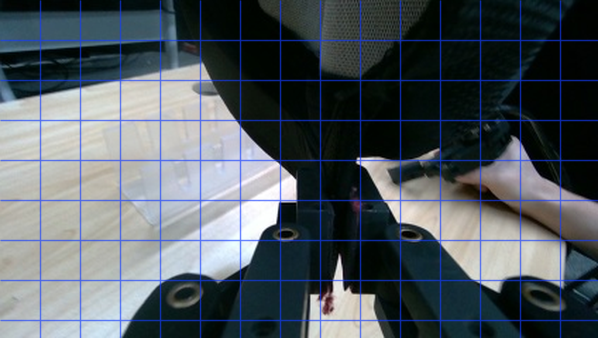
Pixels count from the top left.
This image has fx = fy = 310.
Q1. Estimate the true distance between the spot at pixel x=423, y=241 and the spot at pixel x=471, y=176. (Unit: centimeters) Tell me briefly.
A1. Best guess: 45 cm.

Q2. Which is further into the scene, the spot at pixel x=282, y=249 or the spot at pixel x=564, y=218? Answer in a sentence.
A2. The spot at pixel x=564, y=218 is further.

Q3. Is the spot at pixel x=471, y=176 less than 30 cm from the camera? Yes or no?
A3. no

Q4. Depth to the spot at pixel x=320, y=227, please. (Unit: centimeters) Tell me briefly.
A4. Roughly 8 cm from the viewpoint.

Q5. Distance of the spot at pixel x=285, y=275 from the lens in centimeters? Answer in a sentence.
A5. The depth is 6 cm.

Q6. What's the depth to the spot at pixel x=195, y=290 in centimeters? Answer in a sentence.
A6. It's 6 cm away.

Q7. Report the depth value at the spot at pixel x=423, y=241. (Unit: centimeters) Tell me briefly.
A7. Estimated at 7 cm.

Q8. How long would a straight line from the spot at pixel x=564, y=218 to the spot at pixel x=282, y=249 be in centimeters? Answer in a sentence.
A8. It's about 52 cm.

